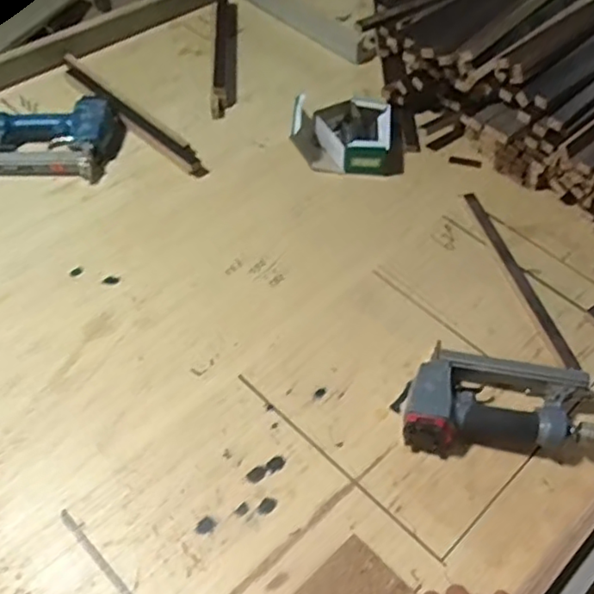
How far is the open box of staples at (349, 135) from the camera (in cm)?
92.2
